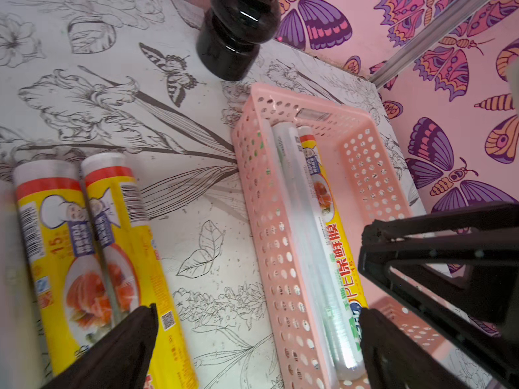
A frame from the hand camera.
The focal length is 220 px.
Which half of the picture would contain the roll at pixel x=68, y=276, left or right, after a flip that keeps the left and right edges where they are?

left

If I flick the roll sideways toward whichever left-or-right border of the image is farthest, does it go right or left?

right

